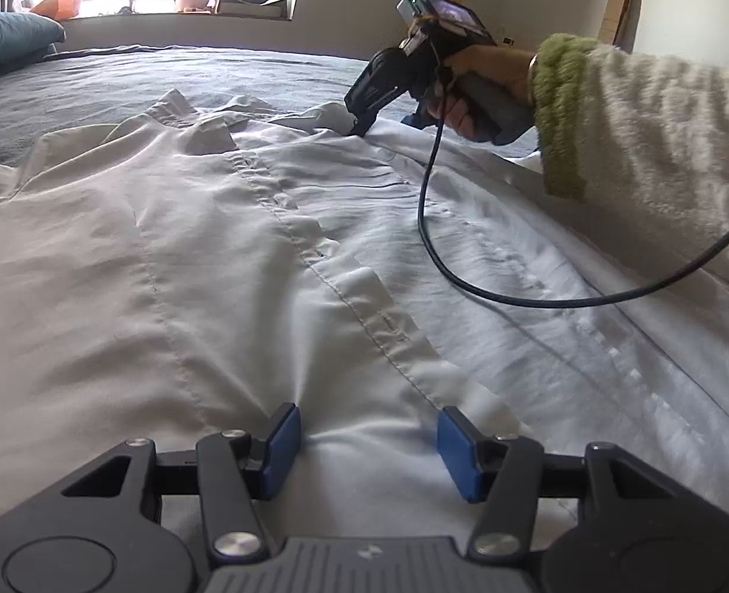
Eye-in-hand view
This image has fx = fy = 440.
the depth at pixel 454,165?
38.5 centimetres

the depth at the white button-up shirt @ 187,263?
20.8 centimetres

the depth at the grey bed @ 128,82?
61.8 centimetres

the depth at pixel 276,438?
10.7 centimetres

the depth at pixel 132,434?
12.4 centimetres

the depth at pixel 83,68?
76.9 centimetres

